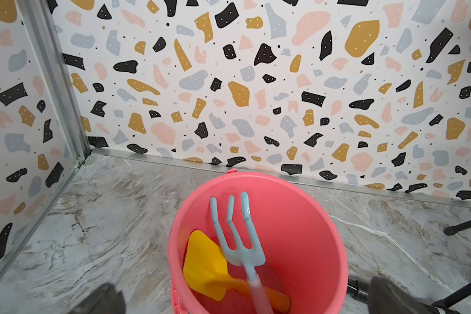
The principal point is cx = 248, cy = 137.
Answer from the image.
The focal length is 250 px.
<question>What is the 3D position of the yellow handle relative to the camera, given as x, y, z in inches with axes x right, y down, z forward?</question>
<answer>(2.0, 8.5, 15.3)</answer>
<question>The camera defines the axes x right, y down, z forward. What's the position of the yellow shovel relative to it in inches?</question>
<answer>(-2.0, 6.5, 13.6)</answer>
